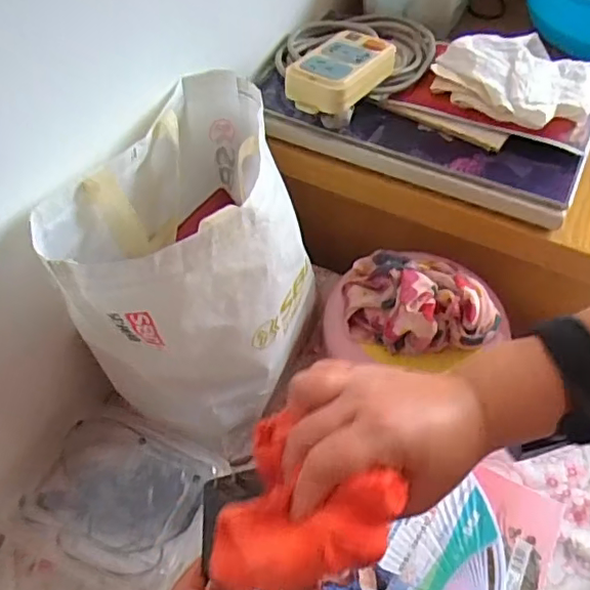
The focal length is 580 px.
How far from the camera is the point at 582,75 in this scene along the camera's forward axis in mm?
647

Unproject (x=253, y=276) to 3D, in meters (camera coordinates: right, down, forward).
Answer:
(-0.032, -0.015, 0.452)

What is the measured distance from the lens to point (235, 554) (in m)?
0.289

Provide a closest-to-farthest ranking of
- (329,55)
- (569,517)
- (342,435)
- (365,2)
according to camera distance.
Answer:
(342,435)
(569,517)
(329,55)
(365,2)

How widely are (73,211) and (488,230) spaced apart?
16.22 inches

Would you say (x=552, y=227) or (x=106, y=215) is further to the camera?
(x=552, y=227)

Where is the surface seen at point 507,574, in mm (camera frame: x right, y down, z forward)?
(182, 239, 495)

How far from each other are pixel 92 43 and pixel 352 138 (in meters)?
0.838

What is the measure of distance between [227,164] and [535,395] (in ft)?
1.425

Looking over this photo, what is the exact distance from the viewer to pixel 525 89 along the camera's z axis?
631 millimetres

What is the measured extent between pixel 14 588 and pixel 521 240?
0.593m

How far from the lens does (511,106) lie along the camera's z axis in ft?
2.033

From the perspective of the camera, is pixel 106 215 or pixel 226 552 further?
pixel 106 215

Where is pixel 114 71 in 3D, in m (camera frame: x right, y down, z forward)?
(-0.393, -0.487, 1.258)

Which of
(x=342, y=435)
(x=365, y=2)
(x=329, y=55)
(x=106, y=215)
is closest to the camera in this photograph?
(x=342, y=435)

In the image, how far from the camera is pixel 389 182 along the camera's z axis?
641mm

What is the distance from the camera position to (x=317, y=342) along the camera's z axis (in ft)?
2.252

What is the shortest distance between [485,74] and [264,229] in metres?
0.371

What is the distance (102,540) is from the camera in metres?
0.514

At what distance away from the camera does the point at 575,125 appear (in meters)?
0.626

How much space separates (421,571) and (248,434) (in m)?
0.209

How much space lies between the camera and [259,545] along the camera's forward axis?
28.5cm

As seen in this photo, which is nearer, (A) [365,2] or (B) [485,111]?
(B) [485,111]
